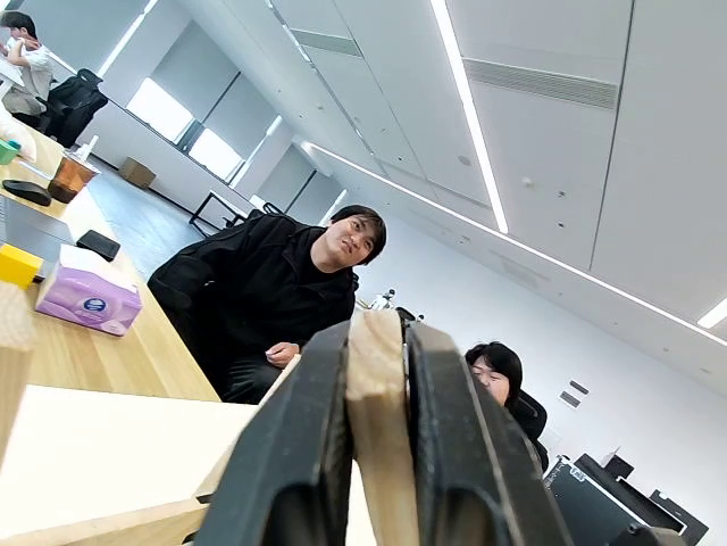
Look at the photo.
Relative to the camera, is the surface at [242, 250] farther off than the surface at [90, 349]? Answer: yes
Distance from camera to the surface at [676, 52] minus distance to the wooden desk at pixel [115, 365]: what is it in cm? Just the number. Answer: 97.9
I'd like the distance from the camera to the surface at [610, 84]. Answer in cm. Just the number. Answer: 180.8
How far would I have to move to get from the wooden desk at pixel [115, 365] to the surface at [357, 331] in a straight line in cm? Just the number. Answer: 57.9
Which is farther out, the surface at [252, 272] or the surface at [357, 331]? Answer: surface at [252, 272]
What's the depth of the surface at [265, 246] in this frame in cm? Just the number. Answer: 102.9
